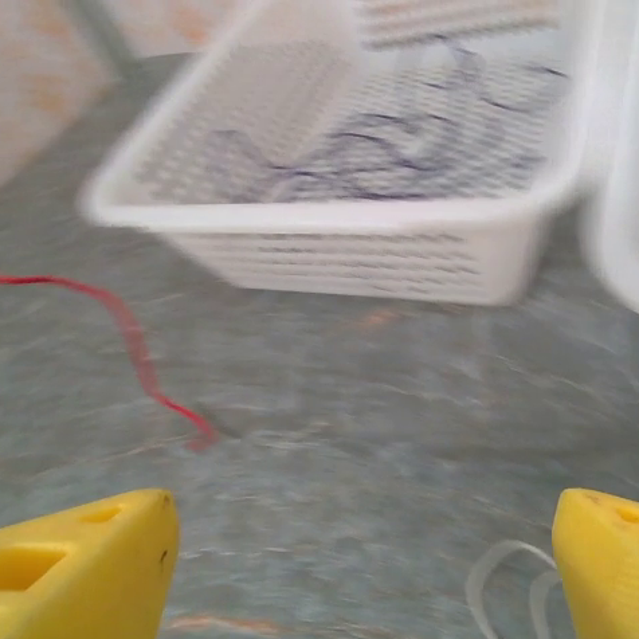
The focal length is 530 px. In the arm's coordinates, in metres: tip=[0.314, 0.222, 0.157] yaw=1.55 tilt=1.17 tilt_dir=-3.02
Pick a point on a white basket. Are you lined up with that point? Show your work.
White basket: at (300, 65)
Where the gripper would land if lowered vertically: (485, 638)
Gap right in the picture ≈ -0.084 m
Gap up in the picture ≈ 0.402 m
Picture right, in the arm's axes = (cos(yaw), sin(yaw)) = (cos(1.55), sin(1.55)) = (0.021, 1.000)
Picture up, in the arm's axes = (-sin(yaw), cos(yaw)) = (-1.000, 0.021)
Move = gap right × picture right + gap up × picture up = -0.084 × (0.021, 1.000) + 0.402 × (-1.000, 0.021) = (-0.404, -0.076) m
Target = tip + move = (0.314, 0.222) + (-0.404, -0.076) = (-0.090, 0.146) m
Distance to move = √((-0.404)² + (-0.076)²) = 0.411 m
Lined up (within 0.02 m)? 0.411 ≥ 0.02, so no
